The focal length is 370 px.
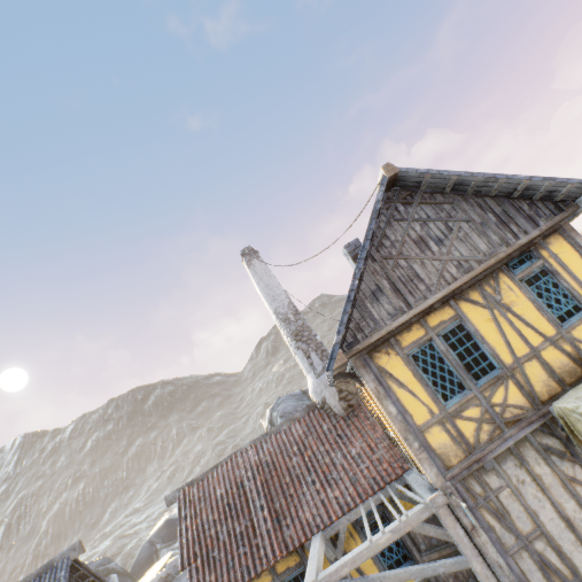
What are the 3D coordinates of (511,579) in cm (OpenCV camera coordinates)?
(393, 513, 639)

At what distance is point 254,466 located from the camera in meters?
11.6

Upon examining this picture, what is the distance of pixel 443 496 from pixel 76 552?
1117cm

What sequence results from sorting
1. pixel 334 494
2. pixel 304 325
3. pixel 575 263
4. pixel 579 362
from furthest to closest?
1. pixel 304 325
2. pixel 334 494
3. pixel 575 263
4. pixel 579 362

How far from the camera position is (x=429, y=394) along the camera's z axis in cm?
745

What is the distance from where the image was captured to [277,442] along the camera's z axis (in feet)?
39.6

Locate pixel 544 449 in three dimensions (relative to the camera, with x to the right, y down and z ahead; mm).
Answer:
(4916, 3069, 6958)

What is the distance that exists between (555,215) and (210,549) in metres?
12.2

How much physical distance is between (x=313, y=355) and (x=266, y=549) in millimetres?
5691

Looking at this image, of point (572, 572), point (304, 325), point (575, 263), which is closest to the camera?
point (572, 572)

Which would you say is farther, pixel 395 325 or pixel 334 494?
pixel 334 494

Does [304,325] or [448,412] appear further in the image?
[304,325]

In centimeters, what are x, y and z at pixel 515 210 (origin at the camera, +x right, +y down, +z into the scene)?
(508, -180, 818)

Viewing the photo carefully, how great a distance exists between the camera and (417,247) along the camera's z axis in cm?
822

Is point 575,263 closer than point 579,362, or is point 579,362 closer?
point 579,362

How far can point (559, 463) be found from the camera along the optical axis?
686 cm

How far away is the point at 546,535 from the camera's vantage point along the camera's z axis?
651 cm

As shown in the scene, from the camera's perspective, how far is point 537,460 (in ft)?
22.7

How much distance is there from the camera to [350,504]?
30.9 ft

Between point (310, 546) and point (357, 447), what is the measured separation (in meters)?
2.81

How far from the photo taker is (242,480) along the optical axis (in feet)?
37.8

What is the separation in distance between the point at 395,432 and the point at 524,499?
2561mm

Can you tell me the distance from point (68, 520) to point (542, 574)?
324 feet
